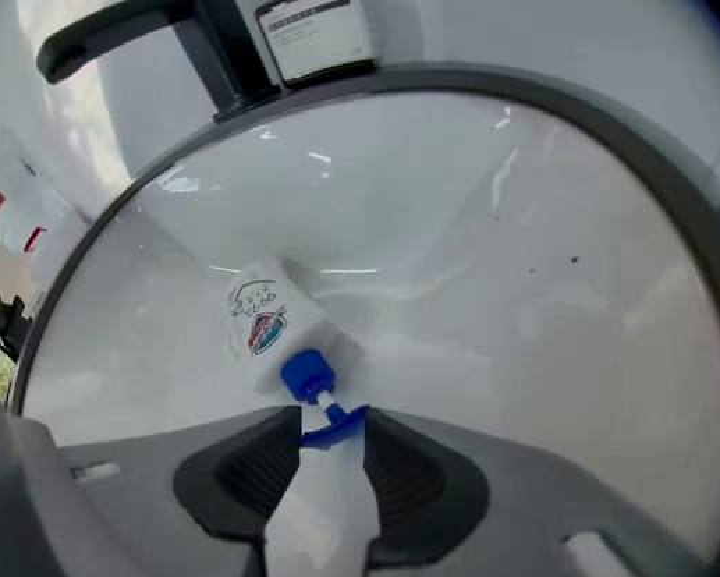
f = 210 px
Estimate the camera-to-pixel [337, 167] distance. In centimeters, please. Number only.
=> 14.0
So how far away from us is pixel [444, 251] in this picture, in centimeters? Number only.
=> 15.7
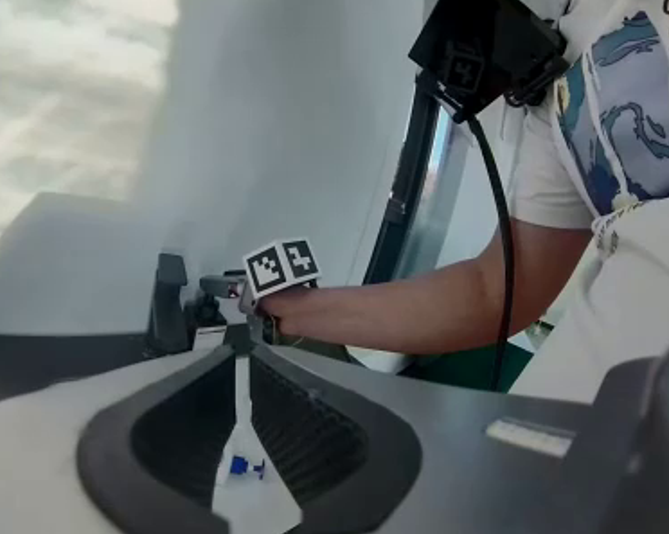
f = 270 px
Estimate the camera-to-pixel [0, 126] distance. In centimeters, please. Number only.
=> 14.6
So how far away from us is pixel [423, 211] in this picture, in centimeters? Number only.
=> 199.8
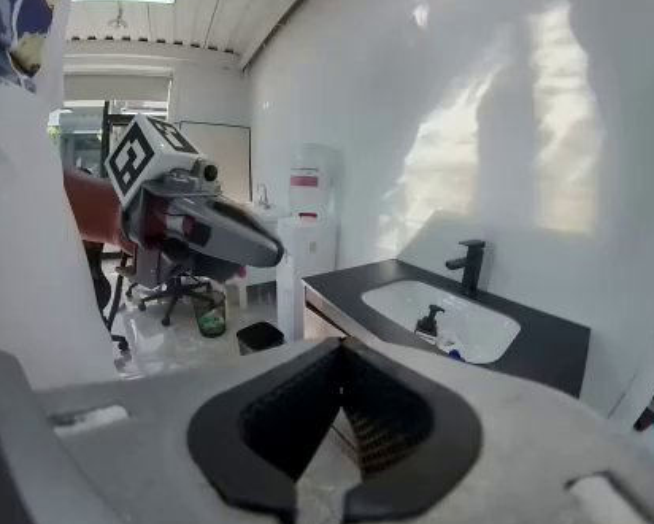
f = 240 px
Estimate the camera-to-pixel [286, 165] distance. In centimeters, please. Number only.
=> 200.1
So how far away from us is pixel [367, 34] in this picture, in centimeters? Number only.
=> 93.9
